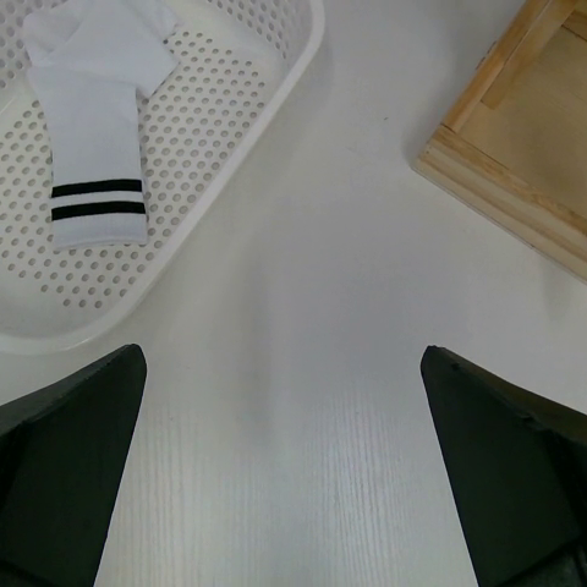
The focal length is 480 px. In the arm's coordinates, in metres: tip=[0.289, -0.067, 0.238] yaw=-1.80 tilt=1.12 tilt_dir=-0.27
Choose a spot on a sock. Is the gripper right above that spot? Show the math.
Sock: at (97, 51)
Spot straight below the gripper: (266, 395)
Gap right in the image ~ -0.150 m
Gap up in the image ~ 0.279 m
Image right, in the arm's axes = (cos(yaw), sin(yaw)) = (cos(-1.80), sin(-1.80)) = (-0.227, -0.974)
Image up, in the arm's axes = (-sin(yaw), cos(yaw)) = (0.974, -0.227)
Move = gap right * image right + gap up * image up = -0.150 * (-0.227, -0.974) + 0.279 * (0.974, -0.227) = (0.306, 0.083) m
Target = tip + move = (0.289, -0.067) + (0.306, 0.083) = (0.595, 0.016) m
Length of the move = sqrt(0.306**2 + 0.083**2) = 0.317 m
Lined up (within 0.02 m)? 0.317 >= 0.02, so no
